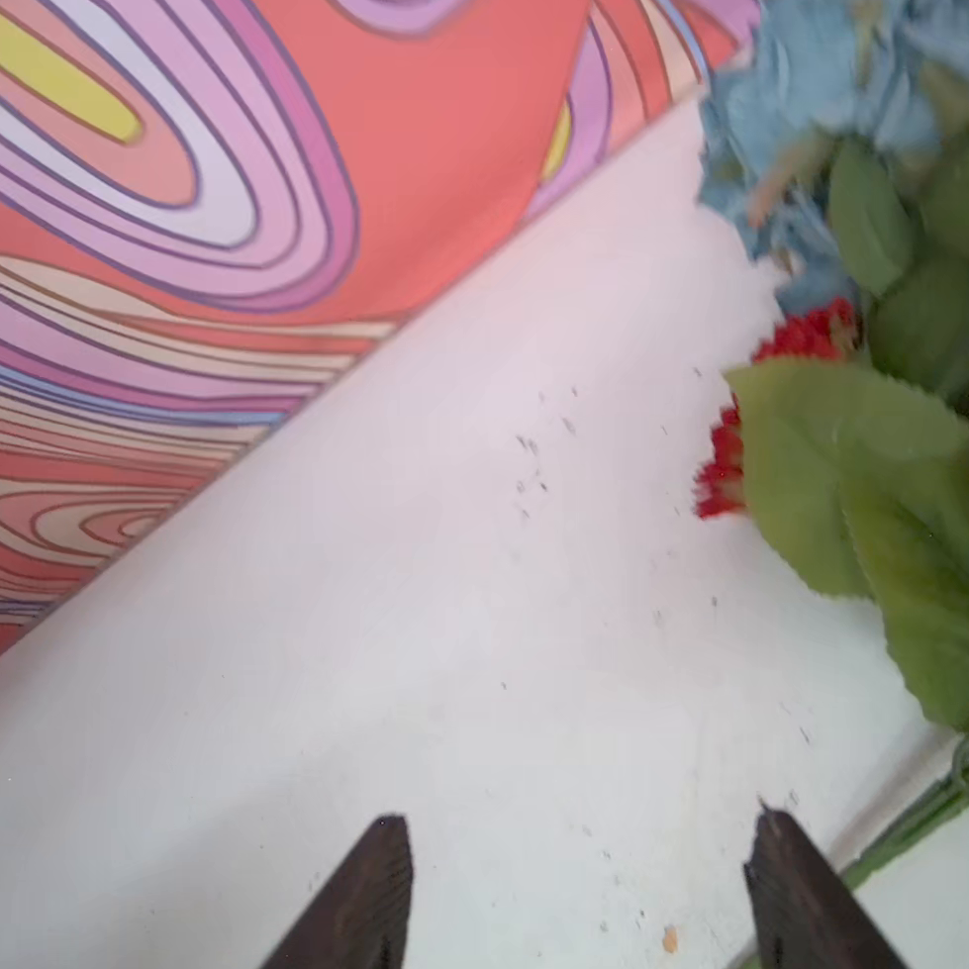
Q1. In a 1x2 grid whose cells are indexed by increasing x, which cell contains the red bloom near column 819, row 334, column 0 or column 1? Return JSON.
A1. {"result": "column 1"}

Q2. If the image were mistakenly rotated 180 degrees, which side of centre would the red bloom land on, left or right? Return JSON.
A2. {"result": "left"}

